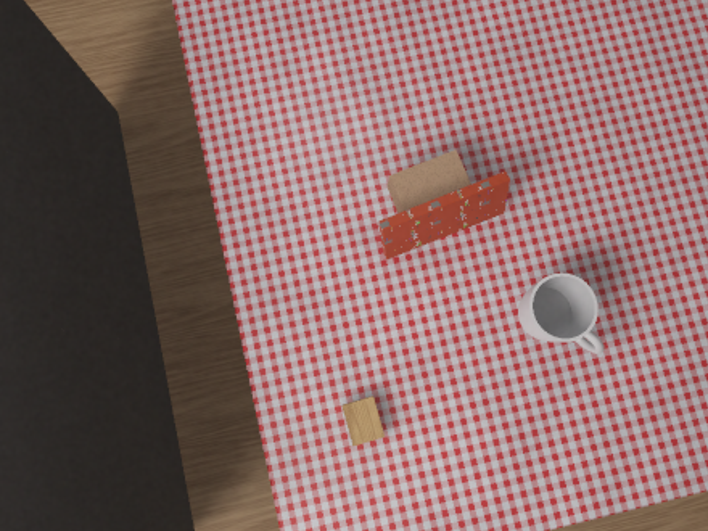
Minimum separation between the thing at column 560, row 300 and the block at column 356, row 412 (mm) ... 193
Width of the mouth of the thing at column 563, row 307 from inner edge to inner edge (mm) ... 68
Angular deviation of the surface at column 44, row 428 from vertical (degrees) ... 0
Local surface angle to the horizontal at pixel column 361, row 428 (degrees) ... 0
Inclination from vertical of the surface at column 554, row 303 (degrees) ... 89
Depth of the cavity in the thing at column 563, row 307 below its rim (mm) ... 80
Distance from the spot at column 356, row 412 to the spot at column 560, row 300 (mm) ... 277
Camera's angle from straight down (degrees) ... 7
